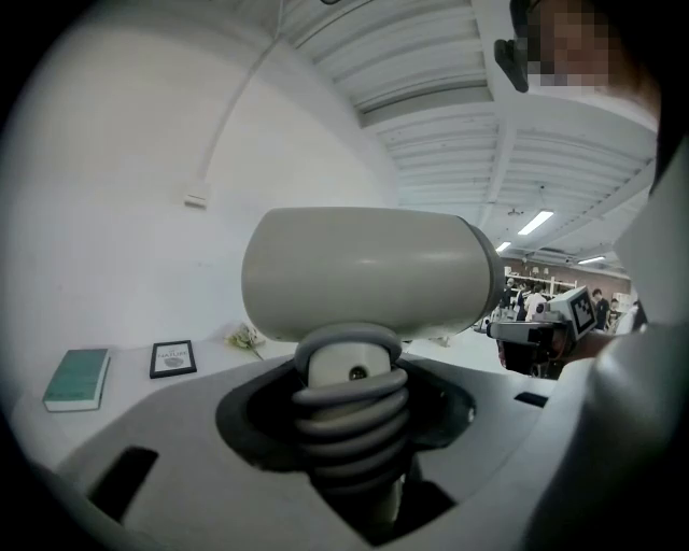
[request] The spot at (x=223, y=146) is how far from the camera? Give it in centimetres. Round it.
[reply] 49
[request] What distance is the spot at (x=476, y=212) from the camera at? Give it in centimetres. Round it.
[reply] 275
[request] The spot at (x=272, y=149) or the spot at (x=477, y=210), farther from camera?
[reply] spot at (x=477, y=210)
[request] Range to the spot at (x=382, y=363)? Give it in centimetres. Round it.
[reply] 8
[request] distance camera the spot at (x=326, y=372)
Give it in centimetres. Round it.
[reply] 7
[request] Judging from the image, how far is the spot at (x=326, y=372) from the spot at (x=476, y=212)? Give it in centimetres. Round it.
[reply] 405
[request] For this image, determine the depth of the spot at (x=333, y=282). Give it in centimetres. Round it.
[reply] 8
